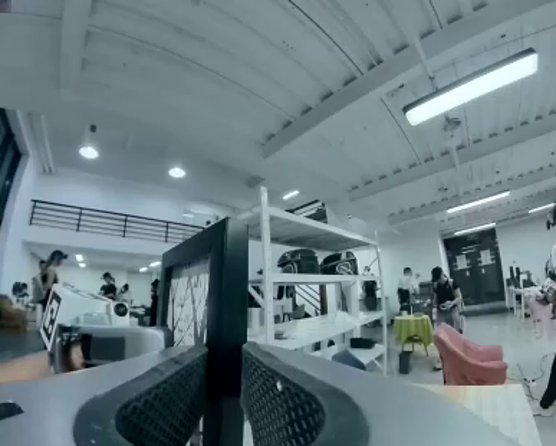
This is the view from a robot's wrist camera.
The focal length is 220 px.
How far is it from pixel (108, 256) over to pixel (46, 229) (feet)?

7.3 ft

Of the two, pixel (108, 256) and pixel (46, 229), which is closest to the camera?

Pixel (46, 229)

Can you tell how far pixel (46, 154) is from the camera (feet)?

12.0 ft

